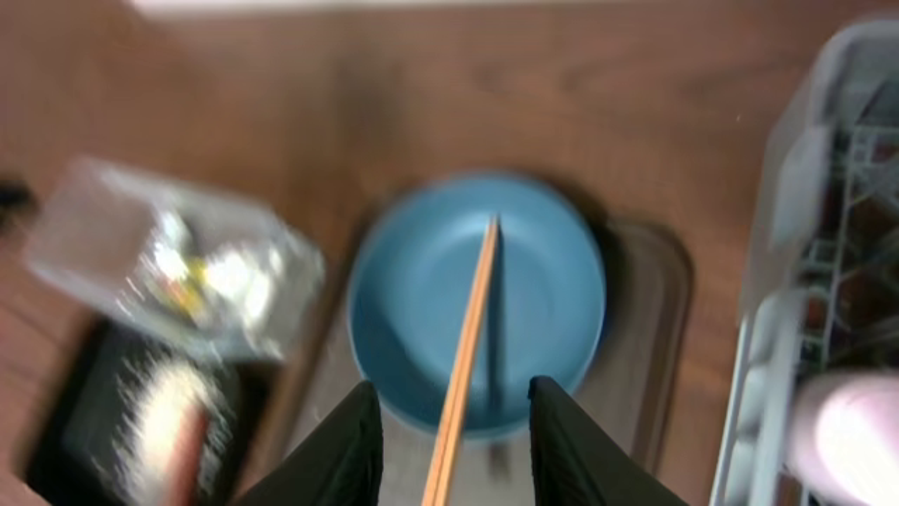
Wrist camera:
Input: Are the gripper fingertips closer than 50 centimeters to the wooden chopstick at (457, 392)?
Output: Yes
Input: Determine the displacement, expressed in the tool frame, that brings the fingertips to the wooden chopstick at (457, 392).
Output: Right by 0.7 centimeters / down by 15.3 centimeters / forward by 17.8 centimeters
